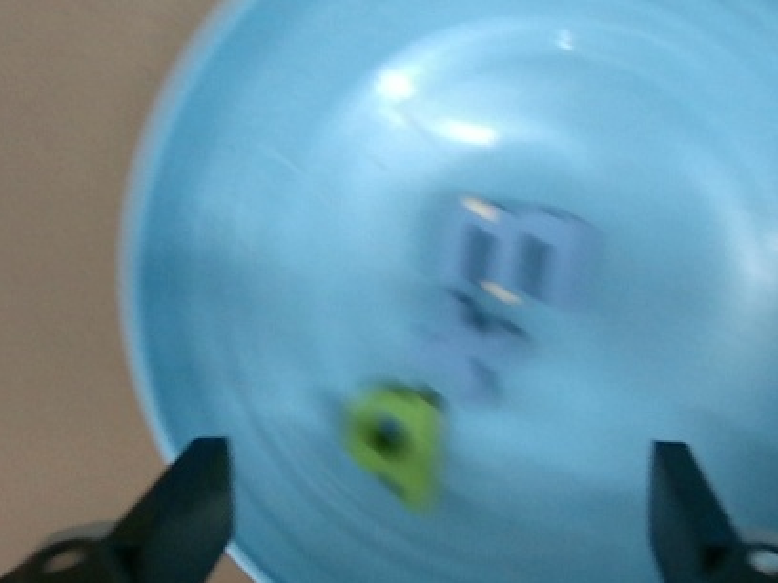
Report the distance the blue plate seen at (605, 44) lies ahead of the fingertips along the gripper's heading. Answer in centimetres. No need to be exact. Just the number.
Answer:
3
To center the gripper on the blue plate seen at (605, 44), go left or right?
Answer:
right
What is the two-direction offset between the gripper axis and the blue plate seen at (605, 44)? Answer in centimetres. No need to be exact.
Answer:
right: 4 and up: 10
